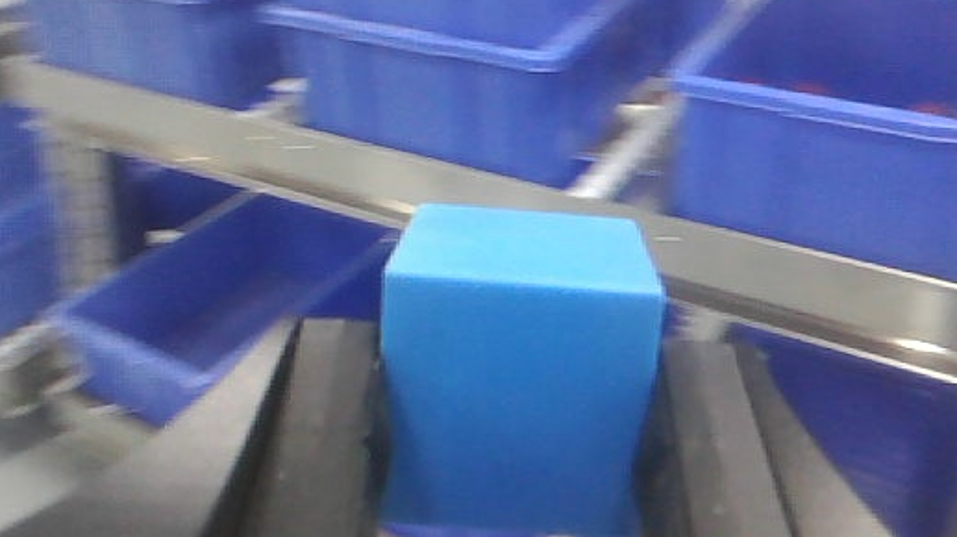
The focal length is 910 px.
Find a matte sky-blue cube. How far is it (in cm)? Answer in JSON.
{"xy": [521, 334], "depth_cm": 10.7}
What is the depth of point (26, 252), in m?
2.019
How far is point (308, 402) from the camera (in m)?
0.098
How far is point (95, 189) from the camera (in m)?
1.689
